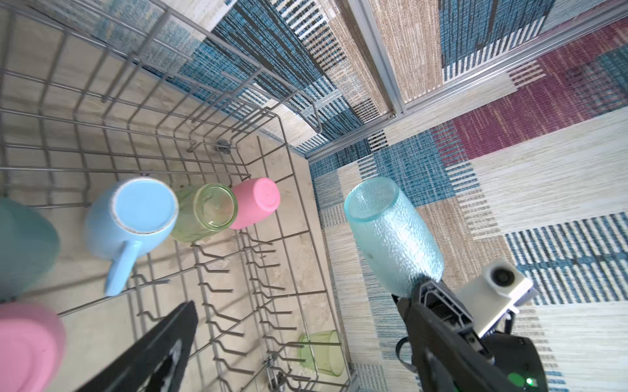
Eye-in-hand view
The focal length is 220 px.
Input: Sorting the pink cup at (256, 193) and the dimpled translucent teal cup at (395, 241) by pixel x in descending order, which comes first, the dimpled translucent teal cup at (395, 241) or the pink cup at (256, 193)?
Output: The dimpled translucent teal cup
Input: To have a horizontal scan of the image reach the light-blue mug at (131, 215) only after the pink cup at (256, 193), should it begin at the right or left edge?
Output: Right
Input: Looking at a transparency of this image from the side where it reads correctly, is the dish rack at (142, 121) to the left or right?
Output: Left
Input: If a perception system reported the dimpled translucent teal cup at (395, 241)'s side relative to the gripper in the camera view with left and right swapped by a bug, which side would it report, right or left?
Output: Left
